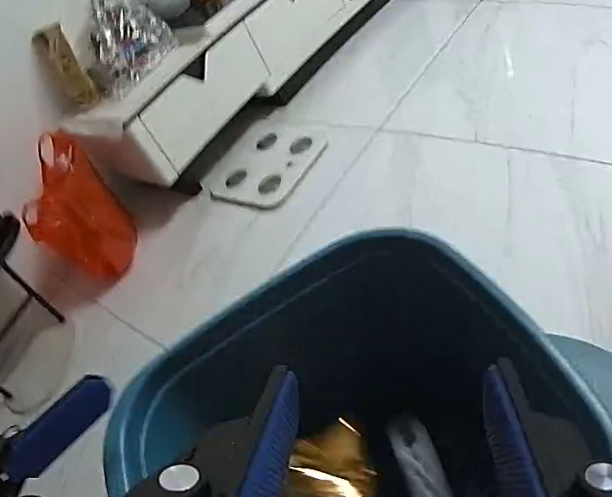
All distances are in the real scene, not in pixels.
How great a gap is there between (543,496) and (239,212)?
142.1cm

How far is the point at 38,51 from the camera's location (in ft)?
4.587

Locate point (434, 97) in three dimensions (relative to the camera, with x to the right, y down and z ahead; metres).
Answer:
(0.365, -0.442, 1.470)

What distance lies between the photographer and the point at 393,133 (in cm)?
142.9

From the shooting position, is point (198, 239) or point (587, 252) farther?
point (198, 239)

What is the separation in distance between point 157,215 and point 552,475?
1.629m

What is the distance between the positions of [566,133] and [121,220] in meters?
1.251

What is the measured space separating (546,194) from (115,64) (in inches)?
48.07

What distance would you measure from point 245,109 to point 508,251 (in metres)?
1.122

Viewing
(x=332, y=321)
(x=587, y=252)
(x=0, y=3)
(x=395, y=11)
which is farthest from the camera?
(x=395, y=11)

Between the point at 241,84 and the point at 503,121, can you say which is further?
the point at 241,84

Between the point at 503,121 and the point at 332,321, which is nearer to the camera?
the point at 332,321

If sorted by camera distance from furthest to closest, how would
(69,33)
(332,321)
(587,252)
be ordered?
(69,33) → (587,252) → (332,321)

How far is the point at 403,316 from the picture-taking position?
11.55 inches

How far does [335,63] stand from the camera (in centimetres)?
180.5

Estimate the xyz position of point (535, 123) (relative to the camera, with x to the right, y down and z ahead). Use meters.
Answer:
(0.582, -0.325, 1.243)

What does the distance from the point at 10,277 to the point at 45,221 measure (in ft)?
1.055

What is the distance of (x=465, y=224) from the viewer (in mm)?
1132

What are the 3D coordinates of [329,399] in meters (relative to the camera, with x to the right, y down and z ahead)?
(0.013, 0.093, 0.318)

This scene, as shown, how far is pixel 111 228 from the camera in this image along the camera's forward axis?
4.812ft

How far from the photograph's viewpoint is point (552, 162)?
1141mm

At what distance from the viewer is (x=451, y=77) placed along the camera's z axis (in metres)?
1.512

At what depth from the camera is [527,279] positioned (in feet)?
3.212
